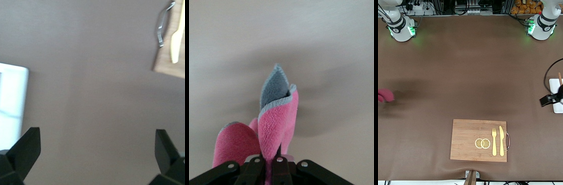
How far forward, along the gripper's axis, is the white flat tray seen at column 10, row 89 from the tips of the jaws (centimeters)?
About 32.4 centimeters, forward only.
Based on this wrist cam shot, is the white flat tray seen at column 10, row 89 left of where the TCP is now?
Yes.
